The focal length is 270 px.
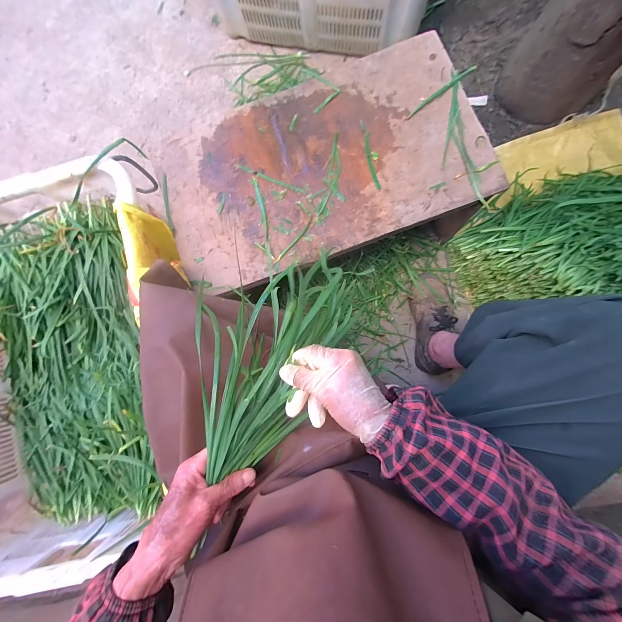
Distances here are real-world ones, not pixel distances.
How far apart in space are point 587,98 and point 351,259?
0.723 m

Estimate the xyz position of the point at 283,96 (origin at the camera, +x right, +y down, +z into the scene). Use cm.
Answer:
(-5.7, -43.7, 55.4)

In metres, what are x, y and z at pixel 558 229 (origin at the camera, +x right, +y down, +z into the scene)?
(0.532, -0.174, 0.586)

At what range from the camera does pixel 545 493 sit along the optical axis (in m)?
0.256

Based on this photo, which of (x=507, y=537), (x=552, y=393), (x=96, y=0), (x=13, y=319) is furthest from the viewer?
(x=96, y=0)

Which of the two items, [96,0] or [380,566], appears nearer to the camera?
[380,566]

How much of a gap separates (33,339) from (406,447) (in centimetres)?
72.8

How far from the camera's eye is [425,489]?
26.1 cm

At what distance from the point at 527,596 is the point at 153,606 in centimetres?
34.8

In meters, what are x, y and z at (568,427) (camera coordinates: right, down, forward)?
(0.276, 0.125, 0.292)

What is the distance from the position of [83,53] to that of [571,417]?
1.574 meters

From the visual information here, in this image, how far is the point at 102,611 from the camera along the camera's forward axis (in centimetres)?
24.7

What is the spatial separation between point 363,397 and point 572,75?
0.924 m

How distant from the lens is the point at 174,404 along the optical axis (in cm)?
36.4

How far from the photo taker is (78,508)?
55.1cm

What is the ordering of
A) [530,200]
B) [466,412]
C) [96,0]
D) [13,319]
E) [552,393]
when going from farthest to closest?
1. [96,0]
2. [530,200]
3. [13,319]
4. [466,412]
5. [552,393]

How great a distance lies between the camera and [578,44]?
0.588 meters

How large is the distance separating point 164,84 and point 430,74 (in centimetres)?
84.4

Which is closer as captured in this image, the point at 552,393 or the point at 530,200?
the point at 552,393

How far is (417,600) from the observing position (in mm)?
175

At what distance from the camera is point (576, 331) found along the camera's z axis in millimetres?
300

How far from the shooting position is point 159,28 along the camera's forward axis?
90.6 cm
